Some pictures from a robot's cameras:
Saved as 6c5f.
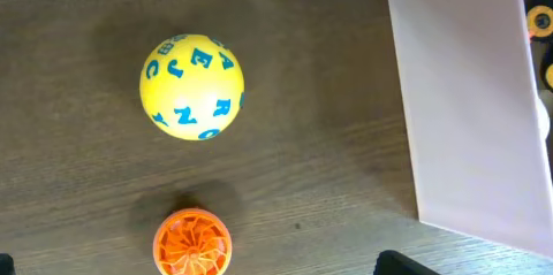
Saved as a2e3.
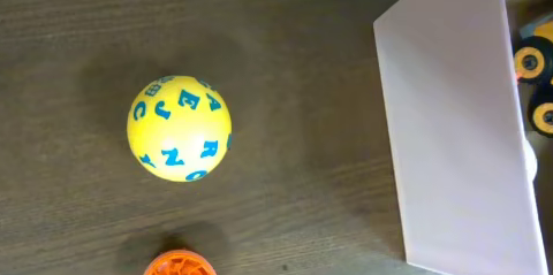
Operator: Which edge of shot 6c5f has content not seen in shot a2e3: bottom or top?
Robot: Bottom
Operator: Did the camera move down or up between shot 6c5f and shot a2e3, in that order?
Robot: Up
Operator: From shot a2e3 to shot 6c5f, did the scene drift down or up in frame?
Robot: Up
